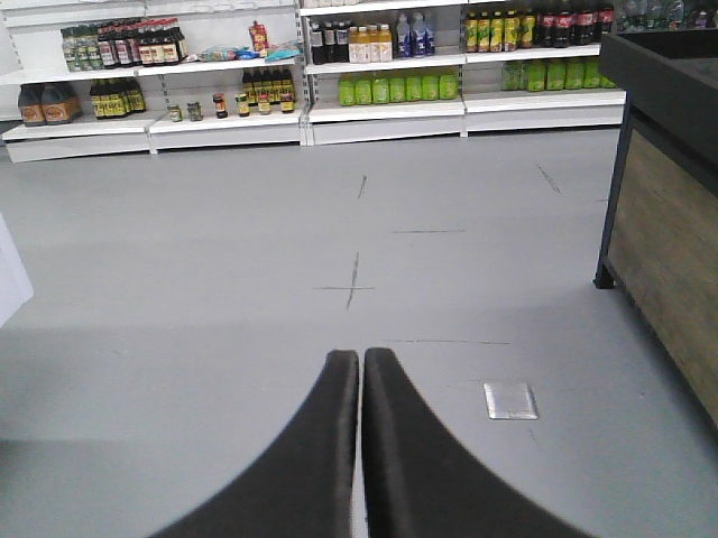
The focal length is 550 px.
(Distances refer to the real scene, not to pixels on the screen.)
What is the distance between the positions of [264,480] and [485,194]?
2.568 metres

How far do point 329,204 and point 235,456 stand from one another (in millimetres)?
1463

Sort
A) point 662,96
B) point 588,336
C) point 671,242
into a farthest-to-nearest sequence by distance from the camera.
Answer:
1. point 588,336
2. point 671,242
3. point 662,96

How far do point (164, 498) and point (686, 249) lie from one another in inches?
48.95

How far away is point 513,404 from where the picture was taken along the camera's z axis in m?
1.372

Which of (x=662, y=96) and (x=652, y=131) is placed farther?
(x=652, y=131)

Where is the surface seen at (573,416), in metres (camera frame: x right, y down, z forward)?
(0.511, 0.388, 1.313)

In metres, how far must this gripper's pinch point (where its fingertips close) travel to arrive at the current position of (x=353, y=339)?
1.550

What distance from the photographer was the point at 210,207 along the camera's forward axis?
102.33 inches

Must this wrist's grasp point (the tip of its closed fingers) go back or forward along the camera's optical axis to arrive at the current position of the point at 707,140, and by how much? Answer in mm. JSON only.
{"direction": "forward", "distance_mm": 871}

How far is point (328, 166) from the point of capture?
3033mm

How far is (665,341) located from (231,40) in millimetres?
3009

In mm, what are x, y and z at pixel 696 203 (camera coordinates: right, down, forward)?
(708, -101, 1165)

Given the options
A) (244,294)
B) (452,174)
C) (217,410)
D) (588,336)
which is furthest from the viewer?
(452,174)

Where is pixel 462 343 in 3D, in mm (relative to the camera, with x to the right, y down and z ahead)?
(305, 264, 1594)

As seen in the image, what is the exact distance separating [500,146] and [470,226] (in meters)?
0.917

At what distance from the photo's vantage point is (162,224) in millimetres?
2547

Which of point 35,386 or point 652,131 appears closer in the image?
point 652,131

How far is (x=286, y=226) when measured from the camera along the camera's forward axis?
94.13 inches

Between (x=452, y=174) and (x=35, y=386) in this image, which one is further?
(x=452, y=174)

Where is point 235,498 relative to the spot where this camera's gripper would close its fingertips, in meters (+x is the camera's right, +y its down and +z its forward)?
(-0.014, -0.001, -0.055)

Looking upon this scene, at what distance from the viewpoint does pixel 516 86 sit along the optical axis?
10.942ft

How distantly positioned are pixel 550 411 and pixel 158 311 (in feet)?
4.187

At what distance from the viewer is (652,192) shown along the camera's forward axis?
1368 millimetres

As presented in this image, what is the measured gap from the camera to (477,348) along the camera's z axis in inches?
62.03

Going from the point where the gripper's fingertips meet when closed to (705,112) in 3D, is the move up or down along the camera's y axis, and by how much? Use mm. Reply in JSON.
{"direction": "up", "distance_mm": 278}

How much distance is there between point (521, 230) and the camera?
2217mm
